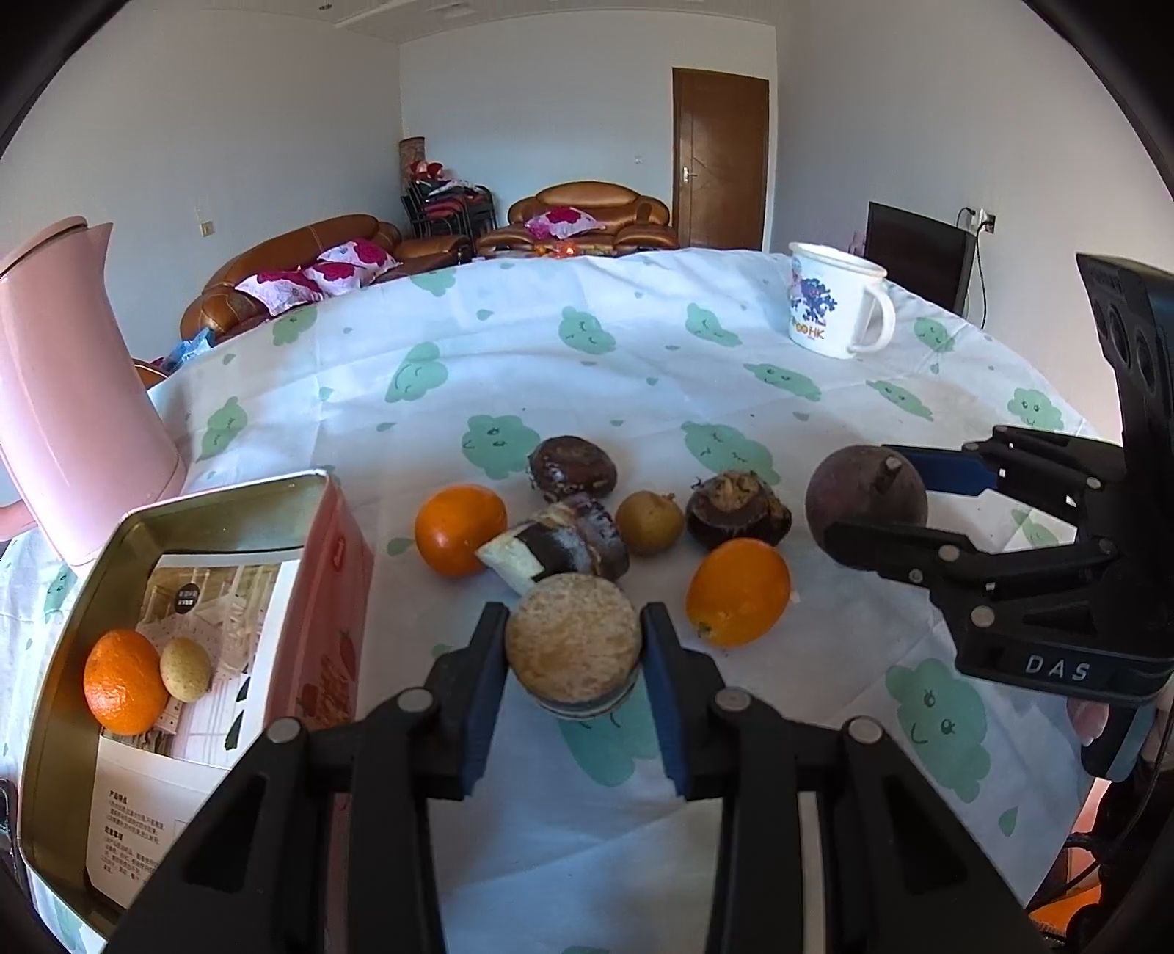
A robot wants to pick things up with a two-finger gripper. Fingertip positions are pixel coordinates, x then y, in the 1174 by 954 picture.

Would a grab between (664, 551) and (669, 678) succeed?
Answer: No

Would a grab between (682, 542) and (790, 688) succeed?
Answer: Yes

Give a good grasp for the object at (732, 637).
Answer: [[662, 584], [801, 641]]

